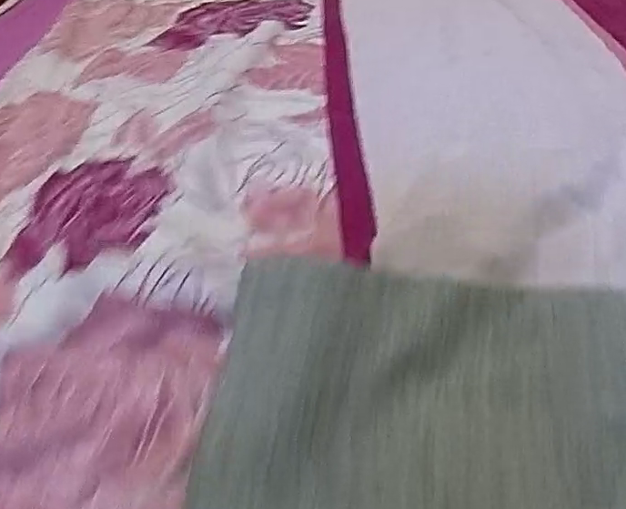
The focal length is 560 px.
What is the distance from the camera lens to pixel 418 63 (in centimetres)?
32.9

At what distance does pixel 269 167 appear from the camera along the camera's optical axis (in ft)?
0.855

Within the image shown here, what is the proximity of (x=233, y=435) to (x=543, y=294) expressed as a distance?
0.410ft

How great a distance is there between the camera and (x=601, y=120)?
0.281m

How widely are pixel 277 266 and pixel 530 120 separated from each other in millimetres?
165

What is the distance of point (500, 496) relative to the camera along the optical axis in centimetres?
15.0

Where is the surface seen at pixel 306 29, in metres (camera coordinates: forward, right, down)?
(0.370, -0.007, -0.159)

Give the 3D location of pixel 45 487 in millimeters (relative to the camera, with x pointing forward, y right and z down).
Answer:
(161, -93, 74)

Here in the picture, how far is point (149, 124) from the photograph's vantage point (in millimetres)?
300

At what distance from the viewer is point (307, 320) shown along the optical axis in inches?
7.65

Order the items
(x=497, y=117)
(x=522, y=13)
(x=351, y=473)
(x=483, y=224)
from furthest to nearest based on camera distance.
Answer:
(x=522, y=13) > (x=497, y=117) > (x=483, y=224) > (x=351, y=473)

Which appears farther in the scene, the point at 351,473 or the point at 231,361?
the point at 231,361

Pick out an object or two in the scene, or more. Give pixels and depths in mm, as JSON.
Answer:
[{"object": "bed", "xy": [518, 68], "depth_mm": 323}, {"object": "grey pants", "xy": [563, 478], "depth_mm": 151}]

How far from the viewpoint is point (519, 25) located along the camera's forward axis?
1.231 feet

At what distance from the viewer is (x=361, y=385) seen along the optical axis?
17.7cm

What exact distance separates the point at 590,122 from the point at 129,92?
274mm

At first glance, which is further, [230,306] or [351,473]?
[230,306]

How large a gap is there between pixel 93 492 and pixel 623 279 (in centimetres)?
21.4
